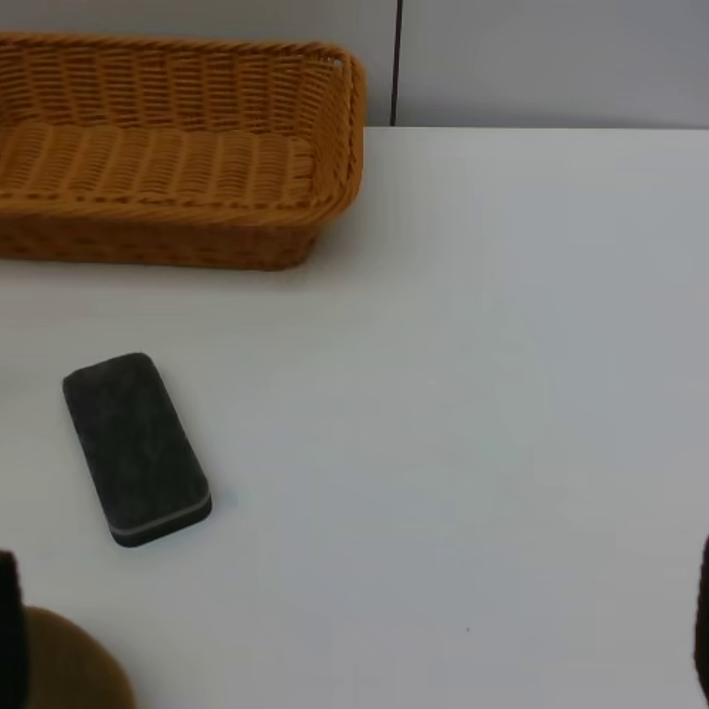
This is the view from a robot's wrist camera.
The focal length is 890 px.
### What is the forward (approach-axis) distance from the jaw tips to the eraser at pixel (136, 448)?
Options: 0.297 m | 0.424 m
0.297 m

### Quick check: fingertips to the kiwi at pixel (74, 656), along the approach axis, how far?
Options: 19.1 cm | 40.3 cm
19.1 cm

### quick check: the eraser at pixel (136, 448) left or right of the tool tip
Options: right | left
left

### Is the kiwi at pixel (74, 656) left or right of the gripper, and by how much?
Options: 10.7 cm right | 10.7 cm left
10.7 cm left

